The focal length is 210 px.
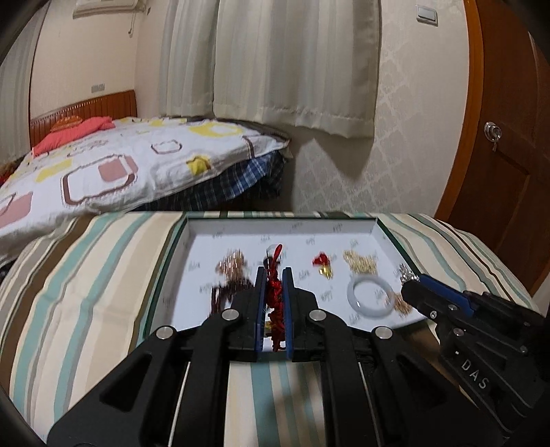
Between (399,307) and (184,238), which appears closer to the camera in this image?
(399,307)

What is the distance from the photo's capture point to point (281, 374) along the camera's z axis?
161 millimetres

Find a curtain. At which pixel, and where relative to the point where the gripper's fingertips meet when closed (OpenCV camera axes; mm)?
(275, 62), offset (3, -679, 546)

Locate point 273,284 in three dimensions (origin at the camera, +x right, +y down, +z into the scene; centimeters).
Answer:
(-0.1, 3.6, 11.9)

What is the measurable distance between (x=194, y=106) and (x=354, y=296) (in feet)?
4.103

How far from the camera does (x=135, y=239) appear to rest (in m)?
0.299

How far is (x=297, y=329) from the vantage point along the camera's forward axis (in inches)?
2.94

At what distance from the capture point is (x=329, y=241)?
0.336 m

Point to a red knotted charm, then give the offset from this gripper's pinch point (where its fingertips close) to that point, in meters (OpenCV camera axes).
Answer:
(275, 295), offset (0.001, 0.007, -0.015)

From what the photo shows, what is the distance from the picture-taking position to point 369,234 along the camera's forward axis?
0.361 metres

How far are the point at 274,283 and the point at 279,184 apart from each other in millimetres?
941

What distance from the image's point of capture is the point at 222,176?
750 mm

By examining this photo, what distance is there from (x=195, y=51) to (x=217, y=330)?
4.405 feet

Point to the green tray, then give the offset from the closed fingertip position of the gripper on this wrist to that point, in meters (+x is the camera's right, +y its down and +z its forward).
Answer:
(171, 250), offset (-0.131, 0.003, 0.116)

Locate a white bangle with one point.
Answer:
(370, 297)

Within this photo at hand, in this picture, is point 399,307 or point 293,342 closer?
point 293,342

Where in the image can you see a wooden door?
(508, 137)

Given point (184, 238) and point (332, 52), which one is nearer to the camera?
point (184, 238)

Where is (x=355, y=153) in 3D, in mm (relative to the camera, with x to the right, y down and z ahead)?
(326, -274, 781)

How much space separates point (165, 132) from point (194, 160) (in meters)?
0.360

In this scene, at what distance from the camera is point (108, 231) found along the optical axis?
0.304m

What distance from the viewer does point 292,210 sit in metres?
1.114

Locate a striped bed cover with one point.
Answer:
[86, 275]
